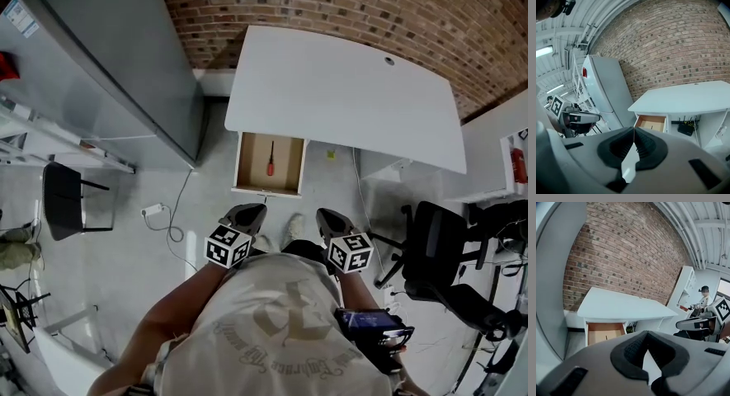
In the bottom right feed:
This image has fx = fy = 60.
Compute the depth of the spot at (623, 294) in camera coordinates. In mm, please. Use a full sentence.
In this image, the depth of the spot at (623, 294) is roughly 975 mm.
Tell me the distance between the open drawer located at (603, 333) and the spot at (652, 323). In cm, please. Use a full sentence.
The distance separating the open drawer located at (603, 333) and the spot at (652, 323) is roughly 69.4 cm.
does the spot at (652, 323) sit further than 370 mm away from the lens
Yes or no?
Yes
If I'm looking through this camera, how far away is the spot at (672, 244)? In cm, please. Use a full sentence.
From where the picture was taken, the spot at (672, 244) is about 98.6 cm away.
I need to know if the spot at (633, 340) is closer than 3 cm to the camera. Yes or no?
No
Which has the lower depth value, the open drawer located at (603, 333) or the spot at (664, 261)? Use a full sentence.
Of the open drawer located at (603, 333) and the spot at (664, 261), the camera is closer to the open drawer located at (603, 333).
